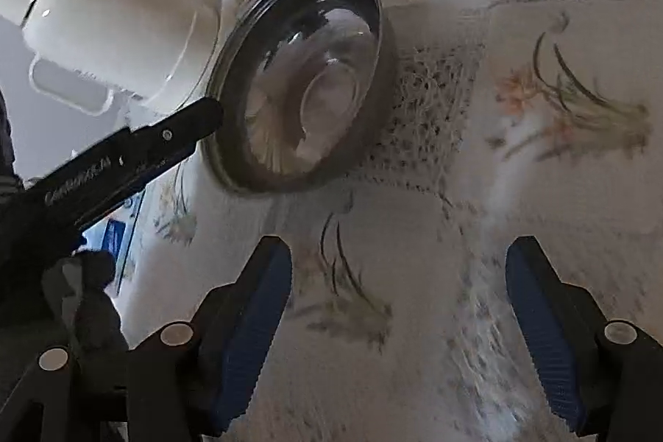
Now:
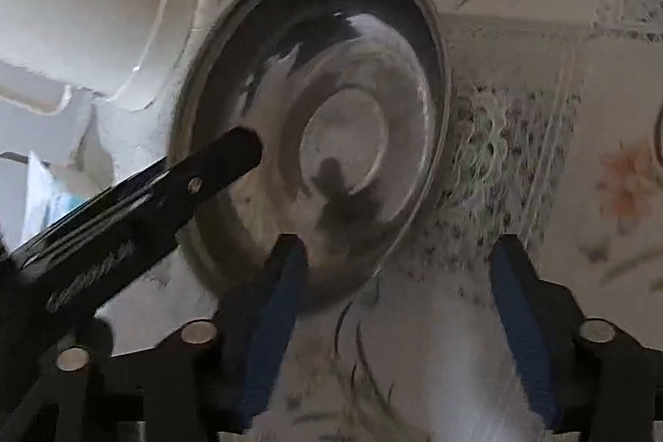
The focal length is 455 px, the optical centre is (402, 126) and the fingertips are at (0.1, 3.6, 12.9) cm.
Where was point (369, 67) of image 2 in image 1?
[347, 46]
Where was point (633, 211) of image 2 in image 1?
[520, 110]
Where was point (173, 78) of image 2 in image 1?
[200, 82]
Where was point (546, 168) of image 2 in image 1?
[462, 93]
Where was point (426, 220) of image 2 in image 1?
[383, 141]
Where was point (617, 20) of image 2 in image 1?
out of view
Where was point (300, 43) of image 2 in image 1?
[297, 35]
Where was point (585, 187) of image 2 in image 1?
[488, 101]
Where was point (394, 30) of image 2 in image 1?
[361, 18]
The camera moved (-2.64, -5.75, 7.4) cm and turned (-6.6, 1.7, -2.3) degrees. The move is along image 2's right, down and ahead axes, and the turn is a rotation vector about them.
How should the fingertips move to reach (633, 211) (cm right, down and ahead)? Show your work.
Same point in image 1: (520, 110)
Lens distortion: noticeable, but triangulation still works here
Without the rotation = (520, 110) rotated by (6.6, -1.7, 2.3) degrees = (508, 62)
Parallax in y = 62 - 211 = -149 px
Pixels from centre = 62 - 126 = -64 px
Depth = (focal length * move down - pixels from centre * move ahead) / parallax = (455 * (-5.75) - (-64) * 7.4) / (-149) = (-2616.25 - (-473.6)) / (-149) = -2142.65 / (-149) = 14.4 cm
Right of the camera: about 8.2 cm
Down from the camera: about 3.0 cm
Offset = (right, down, depth) - fingertips = (8.2, 3.0, 14.4) - (0.1, 3.6, 12.9) = (8.1, -0.6, 1.5) cm
Would closing now pinch that exact spot? no
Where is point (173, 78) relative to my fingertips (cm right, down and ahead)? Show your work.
Same point in image 1: (200, 82)
Lens distortion: noticeable, but triangulation still works here
Without the rotation = (200, 82) rotated by (6.6, -1.7, 2.3) degrees = (183, 19)
Parallax in y = 19 - 78 = -59 px
Pixels from centre = 19 - 126 = -107 px
Depth = (focal length * move down - pixels from centre * move ahead) / parallax = (455 * (-5.75) - (-107) * 7.4) / (-59) = (-2616.25 - (-791.8)) / (-59) = -1824.45 / (-59) = 30.9 cm
Right of the camera: about -17.2 cm
Down from the camera: about -3.6 cm
Offset = (right, down, depth) - fingertips = (-17.2, -3.6, 30.9) - (0.1, 3.6, 12.9) = (-17.3, -7.2, 18.0) cm
Would closing now pinch that exact spot? no
